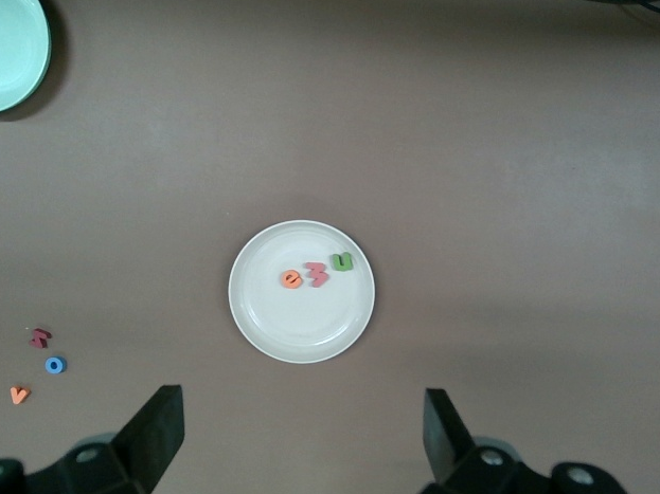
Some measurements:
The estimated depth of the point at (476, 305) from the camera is 58 cm.
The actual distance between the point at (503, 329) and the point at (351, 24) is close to 47 cm.
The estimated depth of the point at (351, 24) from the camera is 54 cm.
